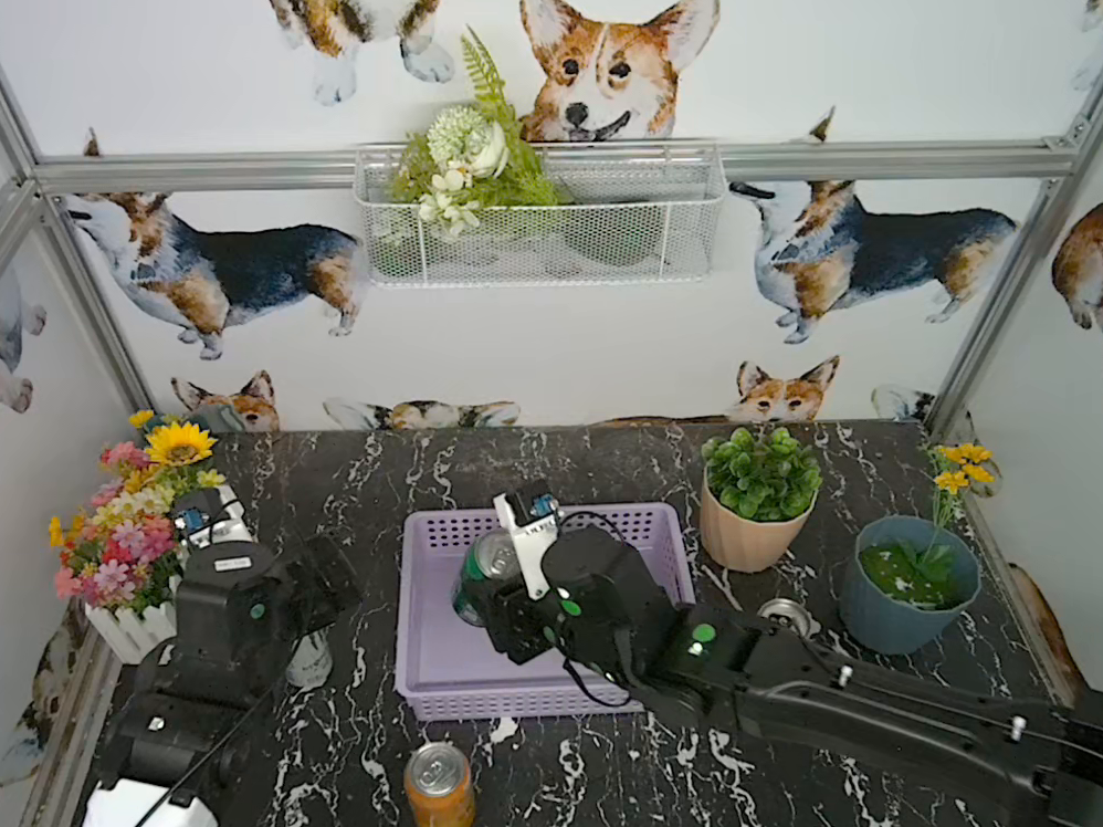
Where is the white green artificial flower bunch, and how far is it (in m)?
(444, 195), 0.812 m
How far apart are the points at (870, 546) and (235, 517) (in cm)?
73.7
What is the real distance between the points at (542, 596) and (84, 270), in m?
0.750
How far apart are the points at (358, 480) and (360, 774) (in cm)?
43.4
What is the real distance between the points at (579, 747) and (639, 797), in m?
0.084
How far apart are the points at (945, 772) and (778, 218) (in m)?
0.750
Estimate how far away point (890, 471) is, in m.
1.201
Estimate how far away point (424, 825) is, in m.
0.834
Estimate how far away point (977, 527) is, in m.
1.185
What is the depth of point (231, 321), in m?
1.122
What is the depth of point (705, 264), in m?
0.957
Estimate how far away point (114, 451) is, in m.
0.972
